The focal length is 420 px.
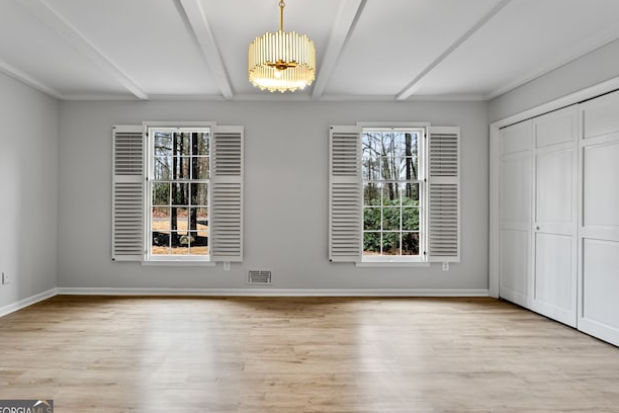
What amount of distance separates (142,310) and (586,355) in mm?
4359

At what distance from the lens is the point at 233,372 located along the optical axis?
9.98 feet

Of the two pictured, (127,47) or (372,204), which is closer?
(127,47)

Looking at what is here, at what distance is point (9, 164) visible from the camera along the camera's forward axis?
469 centimetres

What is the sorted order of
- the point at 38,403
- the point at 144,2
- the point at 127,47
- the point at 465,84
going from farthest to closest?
the point at 465,84, the point at 127,47, the point at 144,2, the point at 38,403

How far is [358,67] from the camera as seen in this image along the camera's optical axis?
447cm

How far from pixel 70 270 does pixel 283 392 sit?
4.19 metres

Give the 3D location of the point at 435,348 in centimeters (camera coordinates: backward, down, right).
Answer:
(-358, 120, 107)

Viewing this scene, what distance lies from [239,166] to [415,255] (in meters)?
2.66

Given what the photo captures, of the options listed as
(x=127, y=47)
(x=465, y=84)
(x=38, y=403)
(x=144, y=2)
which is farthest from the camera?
(x=465, y=84)

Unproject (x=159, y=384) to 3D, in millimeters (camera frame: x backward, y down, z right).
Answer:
(-2840, 1188, -1005)

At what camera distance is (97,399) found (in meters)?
2.62

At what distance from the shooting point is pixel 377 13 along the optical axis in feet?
10.6

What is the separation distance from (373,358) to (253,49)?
2.53 metres

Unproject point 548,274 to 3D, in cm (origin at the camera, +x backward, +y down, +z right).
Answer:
(-455, 74, 258)

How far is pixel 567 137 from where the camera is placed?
4225 mm

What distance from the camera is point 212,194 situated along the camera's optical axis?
5.58 metres

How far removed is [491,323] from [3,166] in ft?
17.9

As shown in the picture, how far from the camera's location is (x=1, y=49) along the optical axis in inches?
155

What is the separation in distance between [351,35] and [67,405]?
3410 mm

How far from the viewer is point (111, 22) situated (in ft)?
11.1

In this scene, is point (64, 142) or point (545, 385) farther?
point (64, 142)

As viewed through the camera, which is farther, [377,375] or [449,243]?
[449,243]
